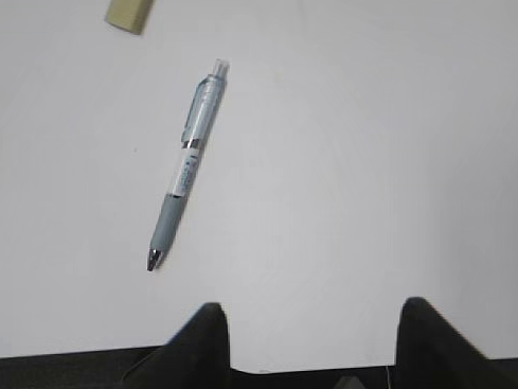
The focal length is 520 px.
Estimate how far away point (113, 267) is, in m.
0.364
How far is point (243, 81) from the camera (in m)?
0.343
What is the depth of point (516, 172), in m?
0.320
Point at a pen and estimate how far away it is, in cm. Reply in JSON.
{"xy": [209, 90], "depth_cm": 34.1}
